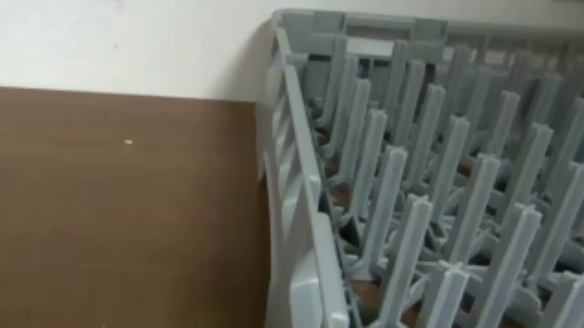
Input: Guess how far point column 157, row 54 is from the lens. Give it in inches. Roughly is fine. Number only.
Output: 23
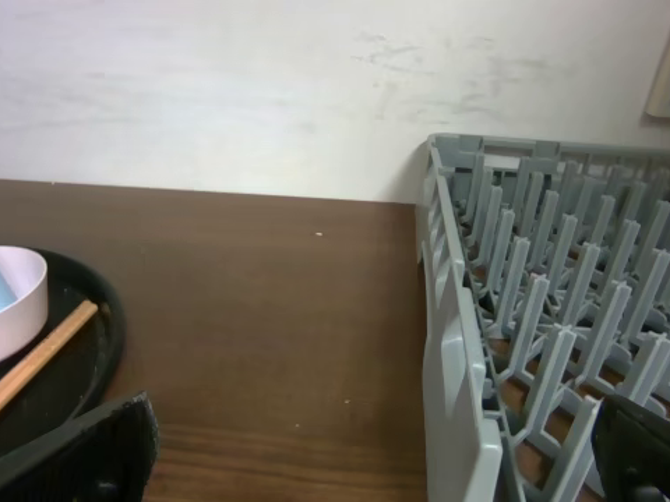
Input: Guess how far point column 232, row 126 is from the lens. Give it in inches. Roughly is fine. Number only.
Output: 23
